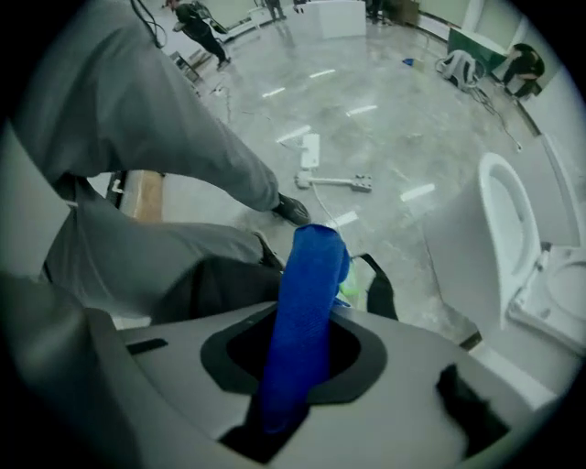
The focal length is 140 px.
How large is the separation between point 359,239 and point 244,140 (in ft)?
3.140

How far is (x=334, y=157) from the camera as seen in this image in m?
0.674

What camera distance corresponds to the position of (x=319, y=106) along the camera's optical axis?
75.4 cm

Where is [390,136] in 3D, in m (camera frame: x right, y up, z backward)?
(0.574, 0.603, -0.638)

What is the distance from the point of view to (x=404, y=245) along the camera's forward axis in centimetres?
56.3

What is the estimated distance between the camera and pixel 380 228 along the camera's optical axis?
0.591 m

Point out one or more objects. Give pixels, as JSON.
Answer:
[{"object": "dark shoe", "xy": [295, 211]}, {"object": "rolled blue cloth", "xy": [308, 311]}, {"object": "grey trouser leg", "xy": [147, 137]}]

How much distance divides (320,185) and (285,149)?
1.066 ft

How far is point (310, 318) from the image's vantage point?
0.077m

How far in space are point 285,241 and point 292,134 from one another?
65.8 centimetres

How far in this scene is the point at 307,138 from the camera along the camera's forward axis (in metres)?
0.718

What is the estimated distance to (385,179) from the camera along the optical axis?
61.1cm

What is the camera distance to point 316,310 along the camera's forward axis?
0.079 m

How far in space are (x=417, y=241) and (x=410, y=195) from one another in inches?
9.24

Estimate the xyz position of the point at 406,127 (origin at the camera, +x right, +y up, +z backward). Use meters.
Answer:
(0.705, 0.689, -0.610)
